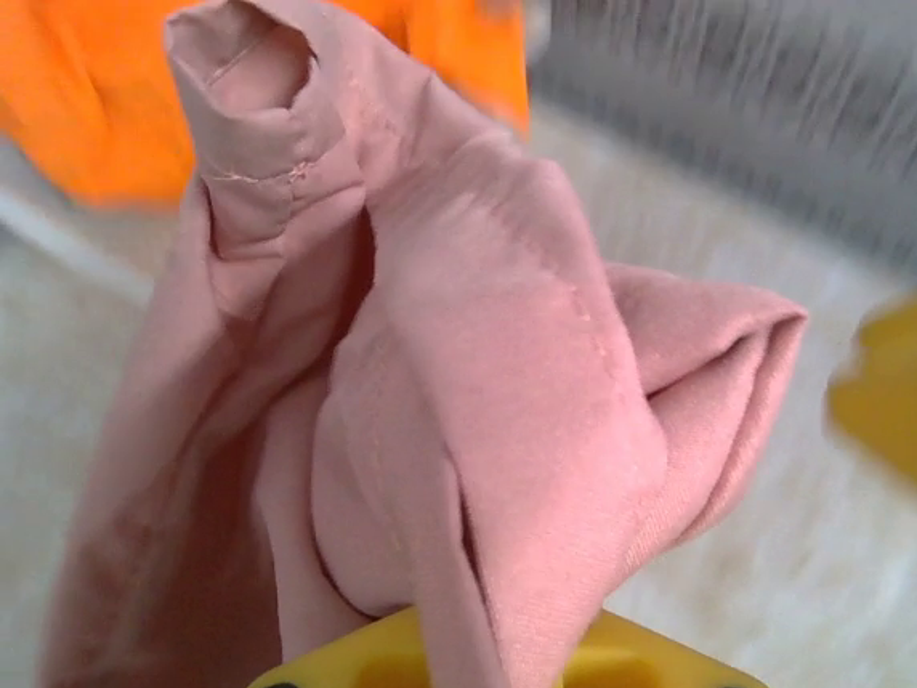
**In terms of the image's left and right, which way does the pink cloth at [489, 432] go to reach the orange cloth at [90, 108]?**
left

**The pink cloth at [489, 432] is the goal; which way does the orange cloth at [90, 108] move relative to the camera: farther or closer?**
closer

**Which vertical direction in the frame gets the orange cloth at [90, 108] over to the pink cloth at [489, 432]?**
down

